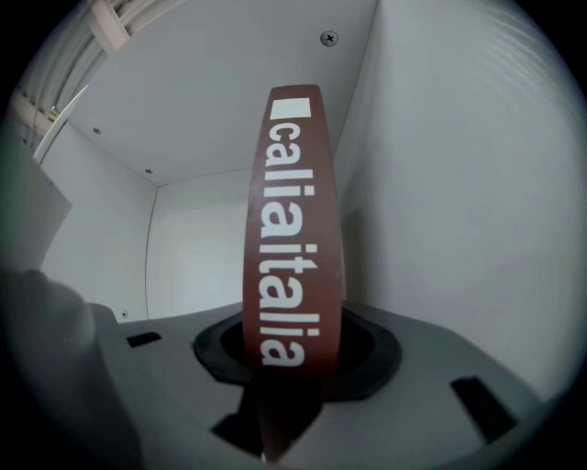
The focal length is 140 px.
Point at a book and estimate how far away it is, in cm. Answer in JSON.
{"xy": [292, 240], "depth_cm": 6.3}
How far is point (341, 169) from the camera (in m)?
0.175
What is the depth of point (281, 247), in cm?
6.3
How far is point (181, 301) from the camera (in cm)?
18.7
